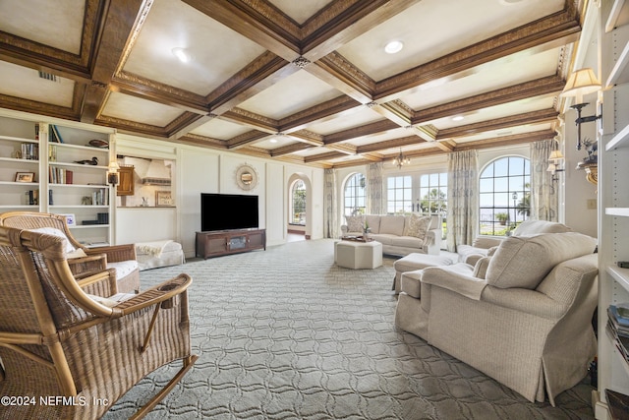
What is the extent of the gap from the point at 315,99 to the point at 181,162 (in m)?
3.50

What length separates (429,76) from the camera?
2.78 m

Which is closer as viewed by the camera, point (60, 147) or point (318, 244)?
point (60, 147)

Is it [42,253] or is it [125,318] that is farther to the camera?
[125,318]

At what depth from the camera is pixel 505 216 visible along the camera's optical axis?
5.94m

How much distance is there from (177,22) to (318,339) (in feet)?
9.54

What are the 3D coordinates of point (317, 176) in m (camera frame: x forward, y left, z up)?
(8.72, -0.12, 1.14)

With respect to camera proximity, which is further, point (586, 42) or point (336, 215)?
point (336, 215)

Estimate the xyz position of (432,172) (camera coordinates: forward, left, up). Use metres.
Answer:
(6.91, -3.20, 1.01)

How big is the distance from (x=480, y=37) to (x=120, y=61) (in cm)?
343

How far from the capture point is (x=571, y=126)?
3301 millimetres

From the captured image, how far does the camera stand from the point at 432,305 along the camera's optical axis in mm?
2025

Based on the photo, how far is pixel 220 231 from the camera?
5652 millimetres

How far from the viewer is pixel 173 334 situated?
1.58m

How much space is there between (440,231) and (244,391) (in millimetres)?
5374

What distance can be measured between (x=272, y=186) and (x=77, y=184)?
13.6ft

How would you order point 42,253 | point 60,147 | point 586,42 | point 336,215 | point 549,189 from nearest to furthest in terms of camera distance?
point 42,253
point 586,42
point 60,147
point 549,189
point 336,215

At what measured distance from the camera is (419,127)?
15.2ft

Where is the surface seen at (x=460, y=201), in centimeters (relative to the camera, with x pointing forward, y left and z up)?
(621, -355, 21)

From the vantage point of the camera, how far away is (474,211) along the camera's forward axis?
605cm

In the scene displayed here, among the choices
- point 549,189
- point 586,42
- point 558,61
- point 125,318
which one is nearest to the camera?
point 125,318

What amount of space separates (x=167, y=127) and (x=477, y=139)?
260 inches

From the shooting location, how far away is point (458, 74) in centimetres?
265
